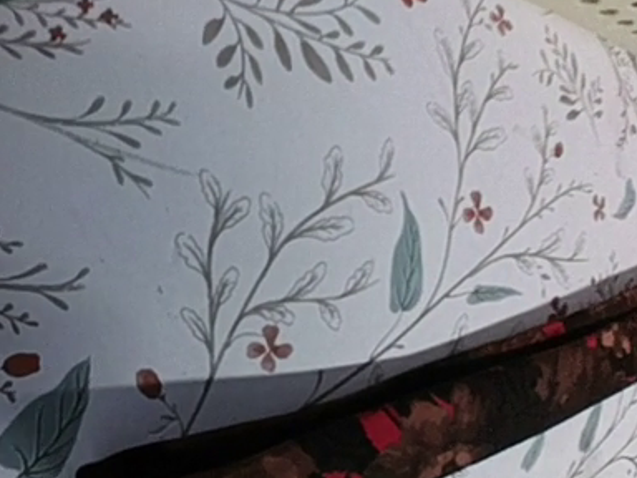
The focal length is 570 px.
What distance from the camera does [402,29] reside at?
17.0cm

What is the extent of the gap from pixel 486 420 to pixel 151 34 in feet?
0.48

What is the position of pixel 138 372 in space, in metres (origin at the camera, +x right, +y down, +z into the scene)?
(-0.042, 0.031, 0.126)

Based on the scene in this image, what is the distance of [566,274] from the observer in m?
0.22

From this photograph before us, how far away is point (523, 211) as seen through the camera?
0.656 ft

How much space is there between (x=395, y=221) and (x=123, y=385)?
0.09 m

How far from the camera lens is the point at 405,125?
170mm

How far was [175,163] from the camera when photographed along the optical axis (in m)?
0.13

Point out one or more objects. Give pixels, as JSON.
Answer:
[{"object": "tie", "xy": [471, 390]}]

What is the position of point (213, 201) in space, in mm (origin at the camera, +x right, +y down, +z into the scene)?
(-26, -9, 137)

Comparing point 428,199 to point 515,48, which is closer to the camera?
point 428,199

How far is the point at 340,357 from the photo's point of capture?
156 mm

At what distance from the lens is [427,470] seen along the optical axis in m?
0.15

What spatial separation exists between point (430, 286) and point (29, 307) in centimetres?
11.7

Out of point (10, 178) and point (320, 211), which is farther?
point (320, 211)

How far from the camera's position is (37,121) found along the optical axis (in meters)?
0.11

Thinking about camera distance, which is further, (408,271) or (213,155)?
(408,271)

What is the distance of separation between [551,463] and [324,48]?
0.615ft
